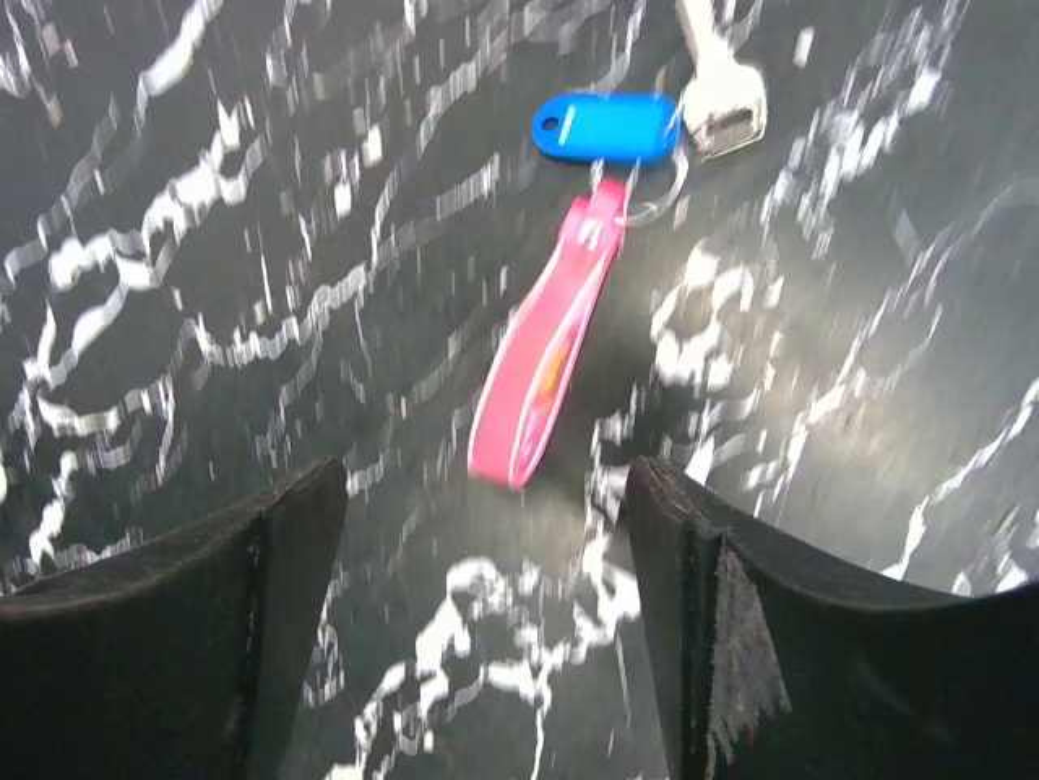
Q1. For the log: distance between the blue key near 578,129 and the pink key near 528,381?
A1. 3 inches

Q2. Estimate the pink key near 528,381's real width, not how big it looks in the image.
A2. 1 inch

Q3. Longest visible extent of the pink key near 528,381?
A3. 4 inches

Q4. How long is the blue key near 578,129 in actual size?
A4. 2 inches

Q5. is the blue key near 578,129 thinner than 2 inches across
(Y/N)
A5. Y

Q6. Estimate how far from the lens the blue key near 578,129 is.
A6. 8 inches

